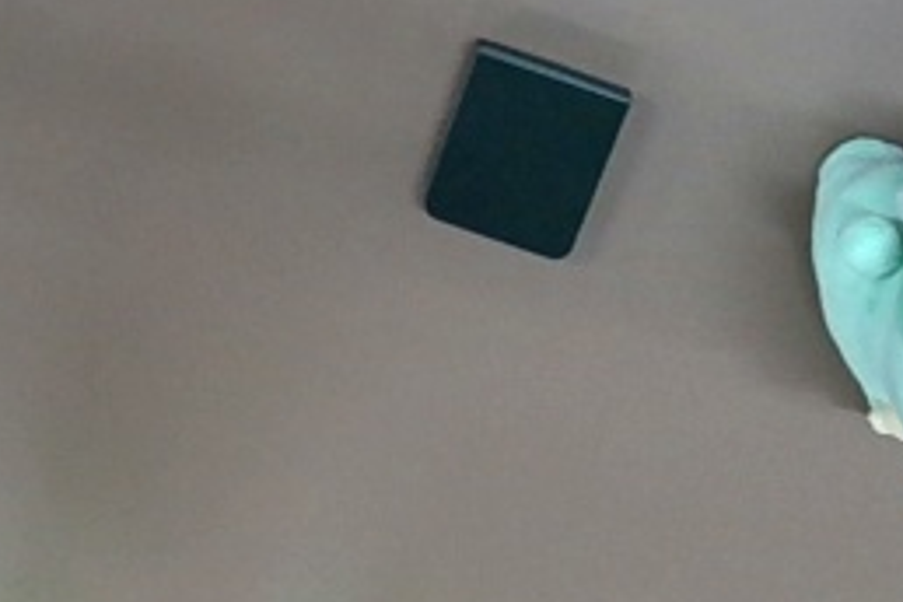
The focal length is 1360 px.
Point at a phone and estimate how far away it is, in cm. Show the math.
Pixel: (533, 152)
Edges: (493, 240), (554, 65)
Size in pixels = √((554 - 493)² + (240 - 65)²) = 185 px
Real size ≈ 8.5 cm
Depth = focal length · real size / size in pixels = 1360 · 8.5 / 185 = 62.5 cm
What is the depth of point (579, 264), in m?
0.627
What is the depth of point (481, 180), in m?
0.614
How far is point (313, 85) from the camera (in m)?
0.621
